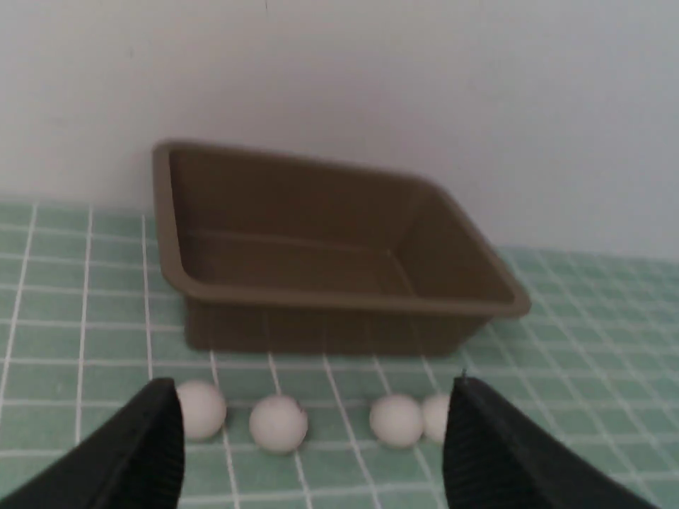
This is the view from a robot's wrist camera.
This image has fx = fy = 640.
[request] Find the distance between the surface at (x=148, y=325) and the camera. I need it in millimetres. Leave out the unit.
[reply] 475
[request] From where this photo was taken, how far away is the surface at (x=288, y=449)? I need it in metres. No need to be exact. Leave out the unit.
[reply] 0.41
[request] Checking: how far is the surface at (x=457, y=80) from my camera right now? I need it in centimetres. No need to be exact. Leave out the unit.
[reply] 64
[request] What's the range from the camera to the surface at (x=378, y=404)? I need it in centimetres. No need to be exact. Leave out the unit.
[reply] 46
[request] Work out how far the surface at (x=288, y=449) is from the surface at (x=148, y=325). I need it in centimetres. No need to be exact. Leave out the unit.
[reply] 15
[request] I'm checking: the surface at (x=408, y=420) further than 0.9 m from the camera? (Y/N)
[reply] N.
